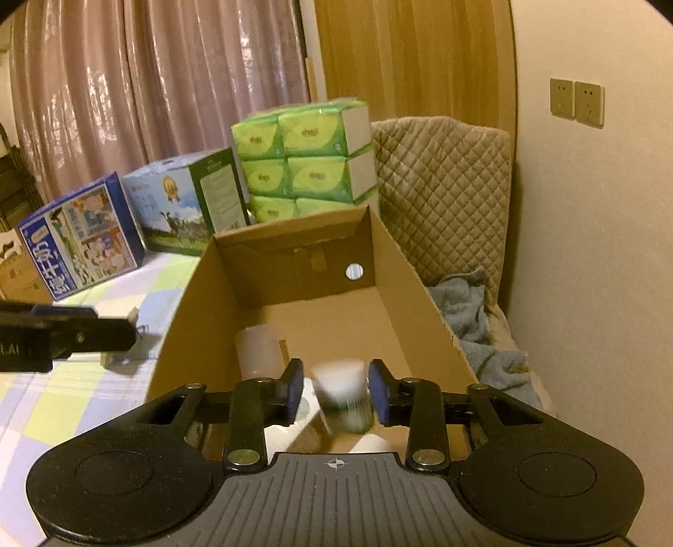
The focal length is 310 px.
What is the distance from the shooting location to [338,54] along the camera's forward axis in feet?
1.778

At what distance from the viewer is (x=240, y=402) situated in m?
0.081

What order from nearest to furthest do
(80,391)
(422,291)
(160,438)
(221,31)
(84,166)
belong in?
1. (160,438)
2. (422,291)
3. (80,391)
4. (221,31)
5. (84,166)

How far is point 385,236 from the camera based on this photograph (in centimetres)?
33.2

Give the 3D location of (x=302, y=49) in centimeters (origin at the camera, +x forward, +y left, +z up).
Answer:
(109.4, 14.4, 107.7)

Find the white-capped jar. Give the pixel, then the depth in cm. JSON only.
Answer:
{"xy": [343, 396], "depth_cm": 12.8}

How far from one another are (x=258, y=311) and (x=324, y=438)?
0.228 meters

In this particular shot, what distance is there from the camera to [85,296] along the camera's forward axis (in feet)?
1.834

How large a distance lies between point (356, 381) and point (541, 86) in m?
0.791

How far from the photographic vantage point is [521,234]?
0.769 m

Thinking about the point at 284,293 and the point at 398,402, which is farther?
the point at 284,293

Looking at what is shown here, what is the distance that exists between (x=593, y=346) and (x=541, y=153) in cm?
46.9

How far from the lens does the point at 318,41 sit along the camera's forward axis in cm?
52.9

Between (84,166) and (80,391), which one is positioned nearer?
(80,391)

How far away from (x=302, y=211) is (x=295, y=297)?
0.676 feet

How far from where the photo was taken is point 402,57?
55.0cm

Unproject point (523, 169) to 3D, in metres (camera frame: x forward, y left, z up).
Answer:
(0.687, -0.502, 0.326)

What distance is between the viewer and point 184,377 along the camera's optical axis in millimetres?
240
